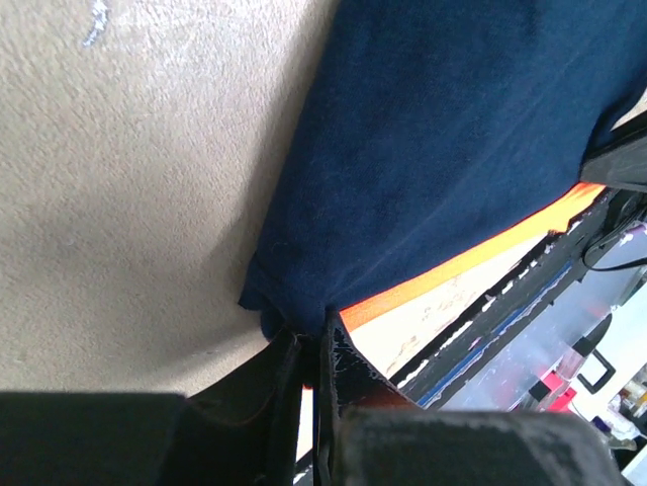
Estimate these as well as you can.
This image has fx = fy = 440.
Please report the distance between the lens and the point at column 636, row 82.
Approx. 7.3 inches

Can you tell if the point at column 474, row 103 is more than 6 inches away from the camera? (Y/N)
N

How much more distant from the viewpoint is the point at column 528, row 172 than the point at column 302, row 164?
Approx. 2.9 inches

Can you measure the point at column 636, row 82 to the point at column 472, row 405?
Approx. 14.5 inches

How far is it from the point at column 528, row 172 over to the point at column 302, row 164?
Approx. 4.6 inches

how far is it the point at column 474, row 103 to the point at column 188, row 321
Approx. 4.0 inches

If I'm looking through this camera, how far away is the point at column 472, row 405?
Approx. 18.0 inches

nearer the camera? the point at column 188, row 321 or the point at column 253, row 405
The point at column 253, row 405

